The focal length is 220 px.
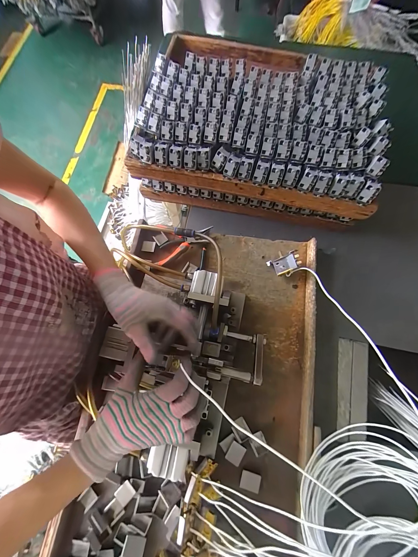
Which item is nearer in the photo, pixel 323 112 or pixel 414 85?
pixel 323 112

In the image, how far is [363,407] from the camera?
1.362 ft

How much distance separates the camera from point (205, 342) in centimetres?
40.7

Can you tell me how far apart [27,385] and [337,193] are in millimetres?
548

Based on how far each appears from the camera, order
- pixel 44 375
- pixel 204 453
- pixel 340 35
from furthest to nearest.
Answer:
pixel 340 35
pixel 204 453
pixel 44 375

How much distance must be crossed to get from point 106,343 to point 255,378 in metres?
0.261

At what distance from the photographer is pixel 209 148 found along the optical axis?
0.417 metres

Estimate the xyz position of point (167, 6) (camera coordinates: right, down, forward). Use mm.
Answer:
(-293, -1901, 1590)

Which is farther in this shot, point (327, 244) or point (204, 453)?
point (327, 244)

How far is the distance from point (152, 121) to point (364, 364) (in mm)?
632

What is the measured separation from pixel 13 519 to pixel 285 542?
1.006ft

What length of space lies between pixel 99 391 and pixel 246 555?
12.53 inches

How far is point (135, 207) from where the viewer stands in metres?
1.267

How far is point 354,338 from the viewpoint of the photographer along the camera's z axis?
1.477 ft

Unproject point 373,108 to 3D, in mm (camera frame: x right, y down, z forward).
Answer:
(325, -334, 449)

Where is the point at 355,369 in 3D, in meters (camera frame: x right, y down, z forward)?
(0.290, 0.183, 0.433)

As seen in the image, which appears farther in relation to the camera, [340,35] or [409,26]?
[340,35]

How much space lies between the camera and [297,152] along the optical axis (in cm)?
41.4

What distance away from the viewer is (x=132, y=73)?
0.627 m

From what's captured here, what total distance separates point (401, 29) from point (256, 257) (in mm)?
2114

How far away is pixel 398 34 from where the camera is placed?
1.483 meters

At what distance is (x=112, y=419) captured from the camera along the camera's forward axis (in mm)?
260

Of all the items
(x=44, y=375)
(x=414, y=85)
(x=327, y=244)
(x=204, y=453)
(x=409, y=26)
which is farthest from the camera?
(x=409, y=26)
